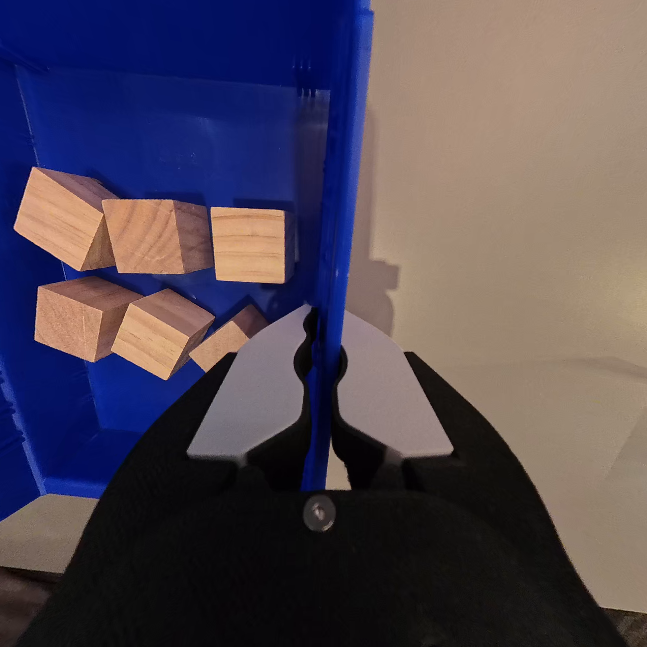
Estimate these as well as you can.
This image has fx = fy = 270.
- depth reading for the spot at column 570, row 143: 158 mm
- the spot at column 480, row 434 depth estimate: 69 mm
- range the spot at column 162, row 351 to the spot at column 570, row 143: 272 mm
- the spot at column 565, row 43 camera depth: 144 mm
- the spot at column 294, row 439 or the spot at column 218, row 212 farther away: the spot at column 218, row 212
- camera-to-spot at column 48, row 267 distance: 185 mm
